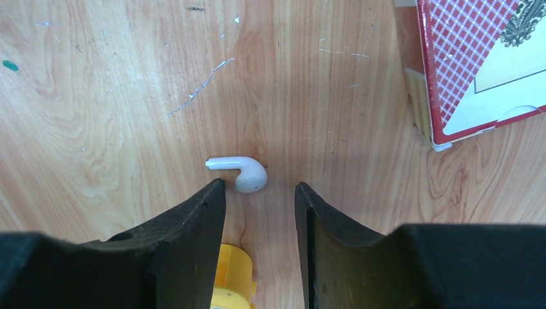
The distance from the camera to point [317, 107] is 13 centimetres.
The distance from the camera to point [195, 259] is 9 centimetres.
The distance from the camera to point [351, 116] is 13 centimetres.
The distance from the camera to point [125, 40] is 12 centimetres.
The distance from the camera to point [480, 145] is 14 centimetres.
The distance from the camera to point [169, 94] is 13 centimetres.
